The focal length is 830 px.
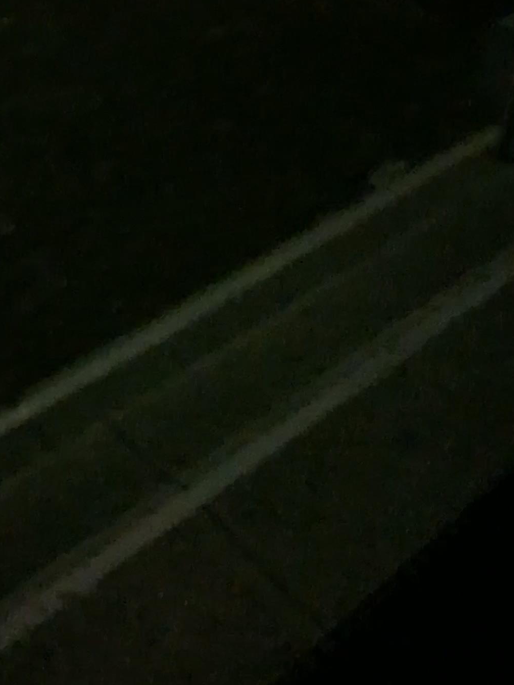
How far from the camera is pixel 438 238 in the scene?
93.6 inches

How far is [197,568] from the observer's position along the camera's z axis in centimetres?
145

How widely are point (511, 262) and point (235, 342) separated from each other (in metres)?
0.72

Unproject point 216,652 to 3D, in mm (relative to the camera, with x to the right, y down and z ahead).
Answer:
(-67, 509, 1337)

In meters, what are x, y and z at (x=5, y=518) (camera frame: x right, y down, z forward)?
(-0.52, 0.37, 1.71)

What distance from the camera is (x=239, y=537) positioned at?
1.49 m

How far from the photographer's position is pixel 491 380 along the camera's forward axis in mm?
1759

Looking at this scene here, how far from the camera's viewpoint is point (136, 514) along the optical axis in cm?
157

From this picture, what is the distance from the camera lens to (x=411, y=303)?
211 cm

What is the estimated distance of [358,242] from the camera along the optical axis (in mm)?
2520

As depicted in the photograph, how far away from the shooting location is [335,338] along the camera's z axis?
2.04 meters

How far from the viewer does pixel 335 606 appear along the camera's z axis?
54.8 inches

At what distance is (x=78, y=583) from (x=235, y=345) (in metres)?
0.86

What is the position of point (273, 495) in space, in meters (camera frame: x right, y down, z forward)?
(0.03, 0.29, 1.56)

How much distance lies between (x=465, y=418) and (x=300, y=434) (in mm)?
337
